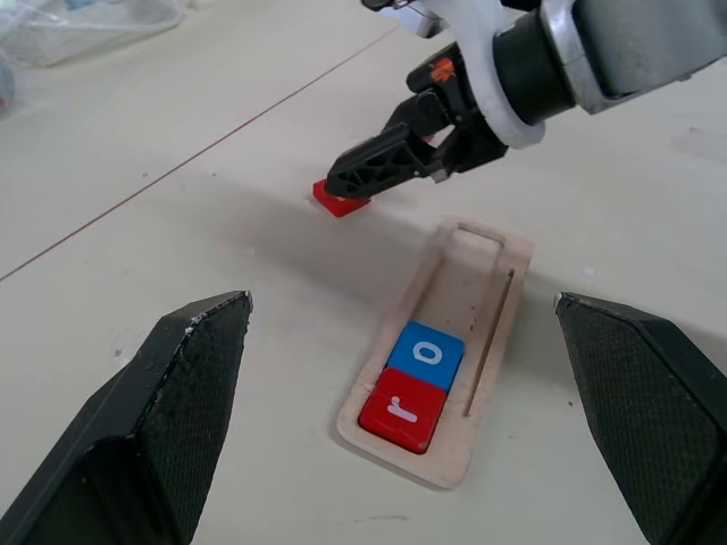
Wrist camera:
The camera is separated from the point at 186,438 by 6.8cm.
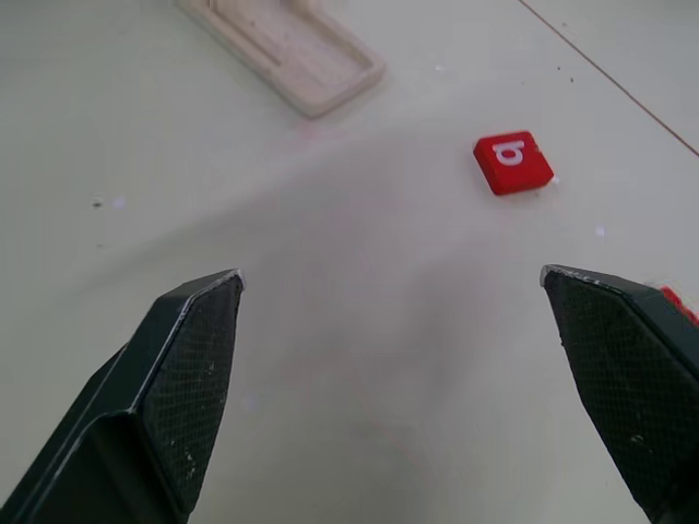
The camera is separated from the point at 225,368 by 8.9cm.
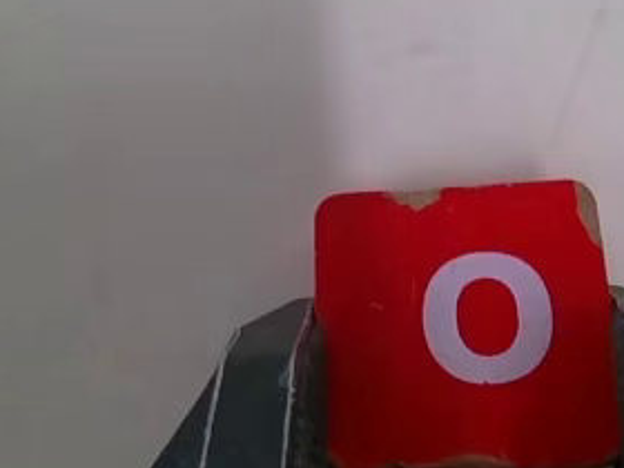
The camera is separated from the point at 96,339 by 10.8cm.
